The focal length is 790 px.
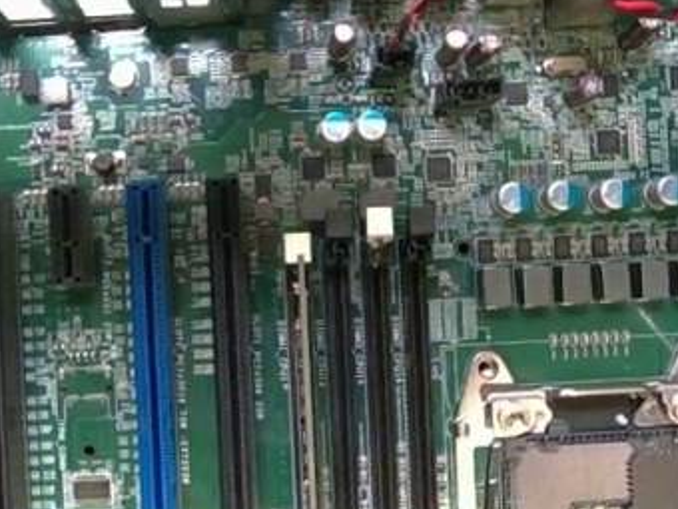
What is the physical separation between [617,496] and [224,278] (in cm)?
11.9

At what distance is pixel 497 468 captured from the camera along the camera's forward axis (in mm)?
211

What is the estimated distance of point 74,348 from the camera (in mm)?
204

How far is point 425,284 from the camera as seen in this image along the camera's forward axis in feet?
0.687

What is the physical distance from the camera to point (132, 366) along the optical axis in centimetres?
20.5

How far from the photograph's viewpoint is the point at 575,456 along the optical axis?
213 mm

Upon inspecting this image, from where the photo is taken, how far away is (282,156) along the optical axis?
8.33 inches

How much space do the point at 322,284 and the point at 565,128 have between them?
78mm

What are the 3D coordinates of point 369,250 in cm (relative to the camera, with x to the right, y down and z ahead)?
(0.7, -0.1, 20.1)

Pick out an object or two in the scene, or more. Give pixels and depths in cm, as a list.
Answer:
- thin strip [300,394]: 20.7 cm

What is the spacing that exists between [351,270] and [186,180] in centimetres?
5.0

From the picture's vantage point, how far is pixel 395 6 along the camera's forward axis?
0.215 m

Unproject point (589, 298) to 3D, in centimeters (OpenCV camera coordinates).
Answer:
(6.5, 1.2, 21.0)

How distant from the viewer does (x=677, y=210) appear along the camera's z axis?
0.220m

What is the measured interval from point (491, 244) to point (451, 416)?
0.047 meters

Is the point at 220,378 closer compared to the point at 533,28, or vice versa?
the point at 220,378
